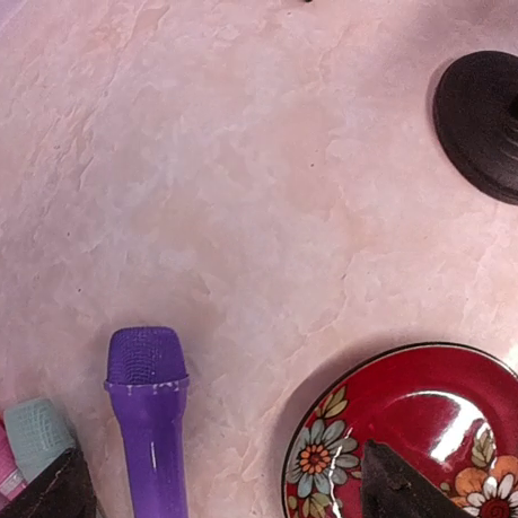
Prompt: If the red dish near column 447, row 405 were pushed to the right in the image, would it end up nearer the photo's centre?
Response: no

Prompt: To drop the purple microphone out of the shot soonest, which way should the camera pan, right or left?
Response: right

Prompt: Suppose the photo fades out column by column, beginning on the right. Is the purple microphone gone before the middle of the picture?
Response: no

